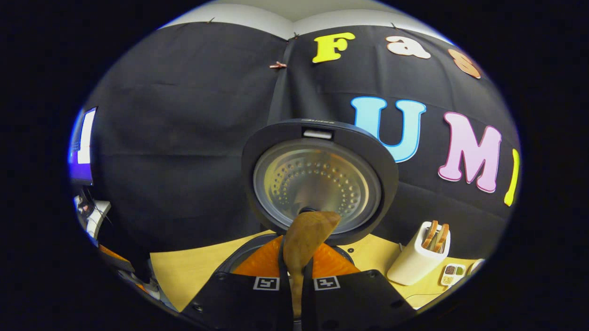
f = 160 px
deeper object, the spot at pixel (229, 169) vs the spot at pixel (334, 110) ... The spot at pixel (229, 169)
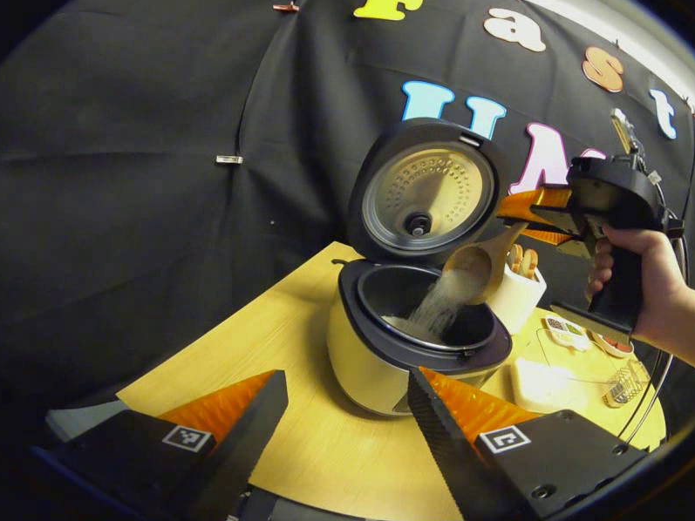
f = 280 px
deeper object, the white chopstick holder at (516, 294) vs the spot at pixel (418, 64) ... The spot at pixel (418, 64)
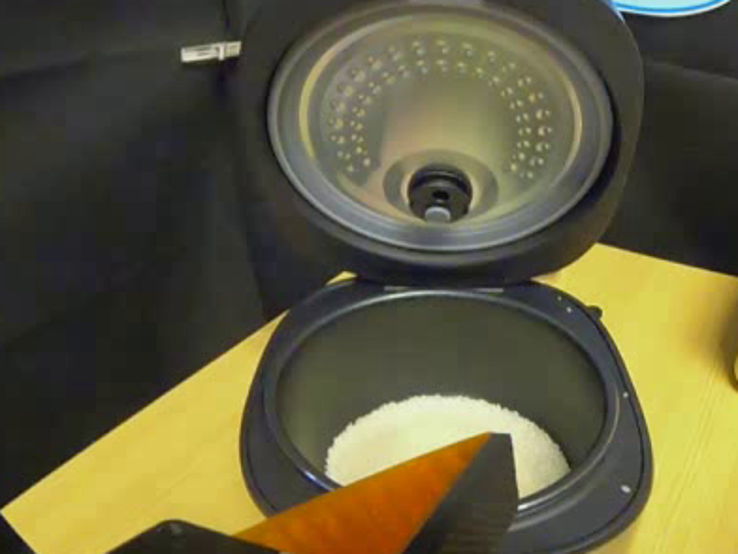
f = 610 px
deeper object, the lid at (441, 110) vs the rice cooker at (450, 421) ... The rice cooker
